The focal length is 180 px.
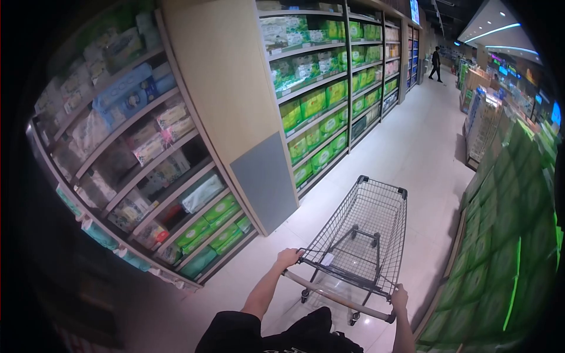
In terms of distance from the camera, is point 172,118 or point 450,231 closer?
point 172,118

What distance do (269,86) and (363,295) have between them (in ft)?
5.991

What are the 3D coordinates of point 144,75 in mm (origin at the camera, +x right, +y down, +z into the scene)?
(-742, -559, 566)

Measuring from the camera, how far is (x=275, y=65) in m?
1.137

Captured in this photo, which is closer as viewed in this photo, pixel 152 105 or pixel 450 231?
pixel 152 105

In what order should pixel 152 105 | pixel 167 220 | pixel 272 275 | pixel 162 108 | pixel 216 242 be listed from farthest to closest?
pixel 216 242 → pixel 167 220 → pixel 162 108 → pixel 152 105 → pixel 272 275

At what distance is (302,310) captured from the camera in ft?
4.129

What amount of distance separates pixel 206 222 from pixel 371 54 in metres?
2.730

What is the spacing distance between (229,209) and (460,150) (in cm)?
324.8

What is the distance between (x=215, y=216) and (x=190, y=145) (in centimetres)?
69.0

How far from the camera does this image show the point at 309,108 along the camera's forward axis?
1594 mm

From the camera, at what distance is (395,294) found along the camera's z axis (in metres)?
0.525

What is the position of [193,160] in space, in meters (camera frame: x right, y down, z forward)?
(-0.937, -0.236, 1.554)

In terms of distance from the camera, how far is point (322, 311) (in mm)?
863

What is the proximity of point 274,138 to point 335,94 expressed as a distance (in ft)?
3.113

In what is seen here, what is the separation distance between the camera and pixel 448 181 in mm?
1746

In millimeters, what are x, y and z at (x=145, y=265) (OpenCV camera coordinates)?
(-1135, 631, 971)

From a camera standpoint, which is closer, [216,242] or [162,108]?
[162,108]

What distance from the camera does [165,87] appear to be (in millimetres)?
686

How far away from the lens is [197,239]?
136.7 centimetres

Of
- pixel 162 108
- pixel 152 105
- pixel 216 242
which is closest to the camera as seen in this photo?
pixel 152 105

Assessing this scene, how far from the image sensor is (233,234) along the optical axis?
1653mm

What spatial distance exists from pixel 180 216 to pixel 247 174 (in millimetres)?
648
